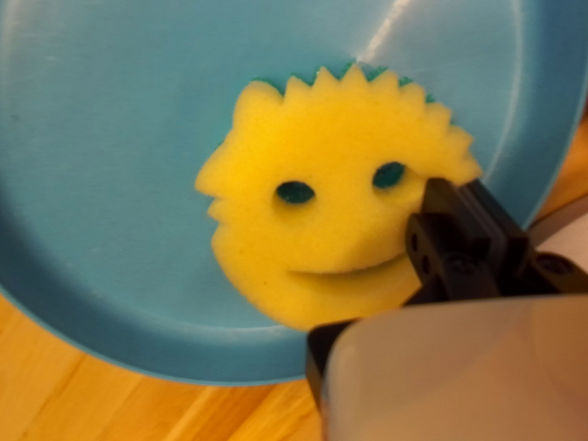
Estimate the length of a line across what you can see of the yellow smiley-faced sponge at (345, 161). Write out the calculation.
Actual span: about 9.9 cm
Edges: (263, 312), (393, 73)
Span in pixels = sqrt((393 - 263)^2 + (312 - 73)^2) = 272 px
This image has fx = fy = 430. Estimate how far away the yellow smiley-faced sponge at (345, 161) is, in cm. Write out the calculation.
Distance from the camera = focal length * actual span / span in pixels = 430 * 9.9 / 272 = 15.7 cm
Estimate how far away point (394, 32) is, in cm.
17.4
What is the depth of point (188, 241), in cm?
19.8
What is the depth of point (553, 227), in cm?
21.5
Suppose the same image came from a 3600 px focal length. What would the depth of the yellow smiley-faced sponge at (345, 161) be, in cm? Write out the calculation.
Distance from the camera = focal length * actual span / span in pixels = 3600 * 9.9 / 272 = 131.0 cm
